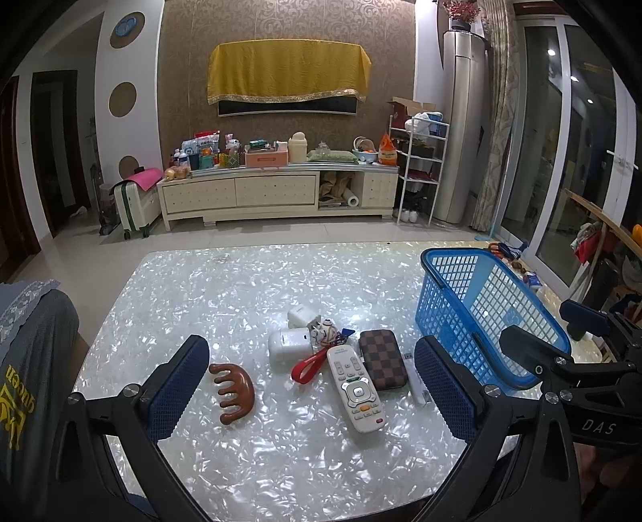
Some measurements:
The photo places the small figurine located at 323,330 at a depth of 36.8 cm.
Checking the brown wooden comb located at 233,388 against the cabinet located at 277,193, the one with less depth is the brown wooden comb.
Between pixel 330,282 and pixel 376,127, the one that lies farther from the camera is pixel 376,127.
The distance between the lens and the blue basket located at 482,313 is 39.1 cm.
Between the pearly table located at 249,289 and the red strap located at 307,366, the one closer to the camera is the red strap.
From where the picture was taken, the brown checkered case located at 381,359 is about 34.1 cm away.
